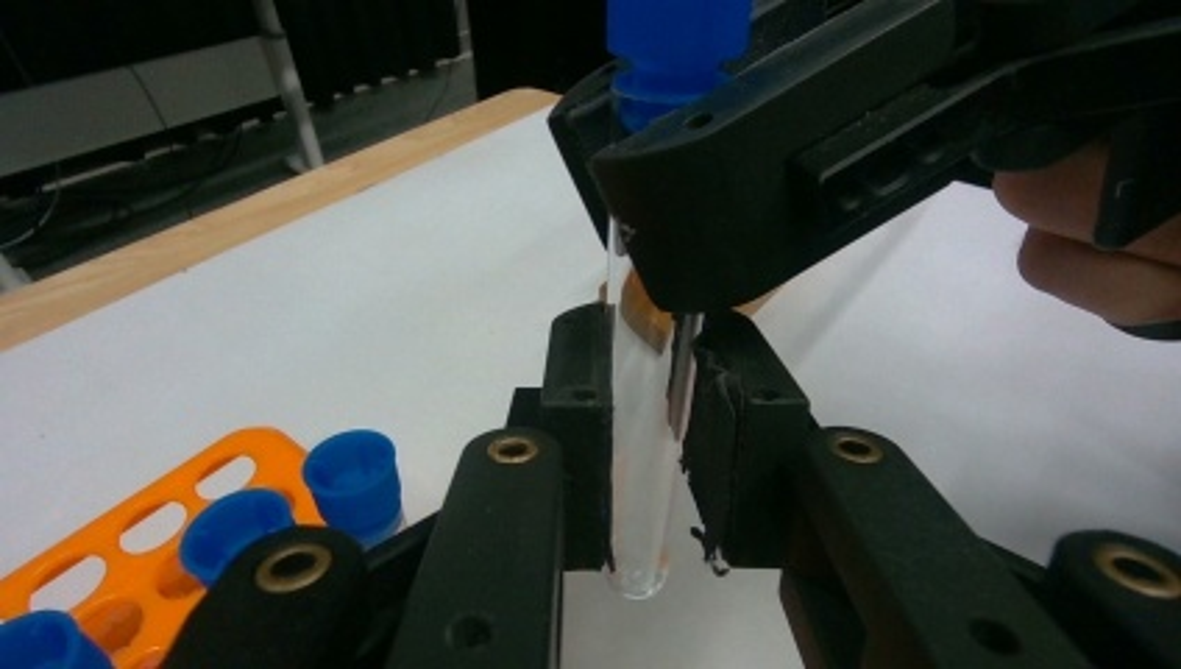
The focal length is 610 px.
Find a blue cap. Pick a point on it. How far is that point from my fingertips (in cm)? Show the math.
Where the fingertips would meet: pixel (642, 375), depth ≈ 11.4 cm
Blue cap: pixel (249, 514), depth ≈ 10.0 cm
Forward = object depth - fingertip depth = 10.0 - 11.4 = -1.4 cm
Right of the fingertips ≈ -6.6 cm
Down from the fingertips ≈ 2.2 cm
Straight-line distance = √(forward² + right² + down²) = √((-1.4)² + (-6.6)² + 2.2²) = 7.1 cm
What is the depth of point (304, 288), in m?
0.345
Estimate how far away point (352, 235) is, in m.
0.388
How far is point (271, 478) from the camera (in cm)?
19.1
